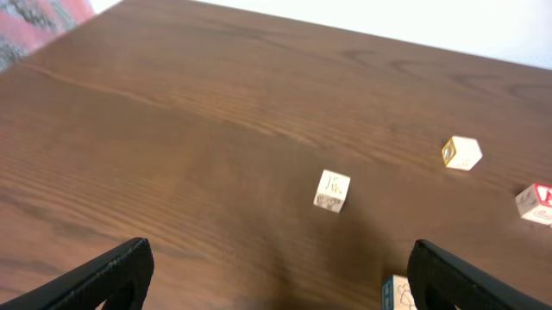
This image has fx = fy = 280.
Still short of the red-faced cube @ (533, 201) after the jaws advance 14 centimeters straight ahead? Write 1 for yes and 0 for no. 1
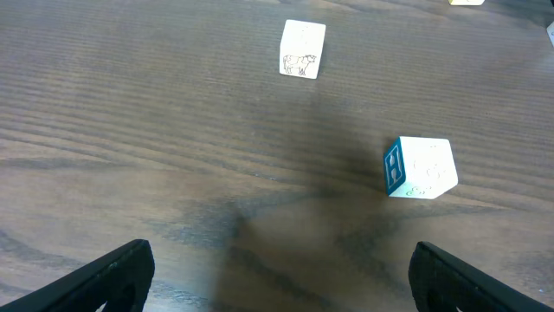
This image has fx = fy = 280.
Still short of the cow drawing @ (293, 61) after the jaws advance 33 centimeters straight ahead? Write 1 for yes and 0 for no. 0
